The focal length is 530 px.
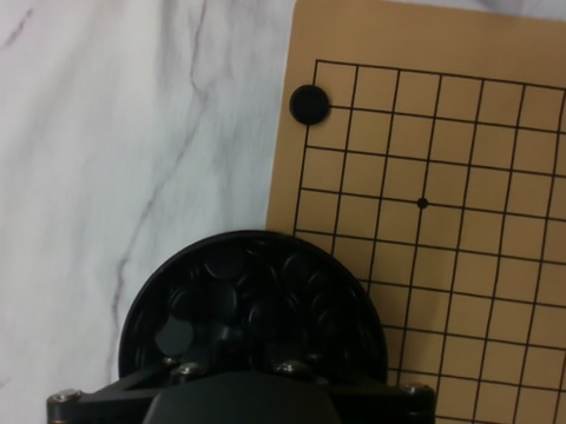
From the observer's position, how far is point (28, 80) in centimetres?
28.6

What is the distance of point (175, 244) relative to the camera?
0.295 metres

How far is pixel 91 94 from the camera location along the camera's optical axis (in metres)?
0.288

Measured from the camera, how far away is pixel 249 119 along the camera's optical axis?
29.3 cm

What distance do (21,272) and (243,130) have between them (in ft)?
0.484

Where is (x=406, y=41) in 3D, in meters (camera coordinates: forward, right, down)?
(0.294, 0.067, -0.092)

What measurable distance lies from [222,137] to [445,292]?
5.93 inches

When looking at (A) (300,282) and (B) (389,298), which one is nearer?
(A) (300,282)

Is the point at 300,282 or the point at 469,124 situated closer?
the point at 300,282

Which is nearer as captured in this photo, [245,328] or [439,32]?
[245,328]

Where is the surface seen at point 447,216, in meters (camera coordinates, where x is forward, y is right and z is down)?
(0.301, 0.090, 0.002)

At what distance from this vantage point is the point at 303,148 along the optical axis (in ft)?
0.969

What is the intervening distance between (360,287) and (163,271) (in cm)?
9.5

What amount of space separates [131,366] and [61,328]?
0.064 meters

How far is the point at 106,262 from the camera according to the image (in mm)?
293

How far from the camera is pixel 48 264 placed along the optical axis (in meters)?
0.292

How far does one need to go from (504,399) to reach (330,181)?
0.155m

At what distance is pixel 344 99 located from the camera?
295 millimetres

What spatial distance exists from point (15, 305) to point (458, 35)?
0.285 metres

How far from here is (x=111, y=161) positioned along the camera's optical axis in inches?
11.43

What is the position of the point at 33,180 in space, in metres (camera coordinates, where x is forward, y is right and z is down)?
(0.289, -0.139, -0.017)
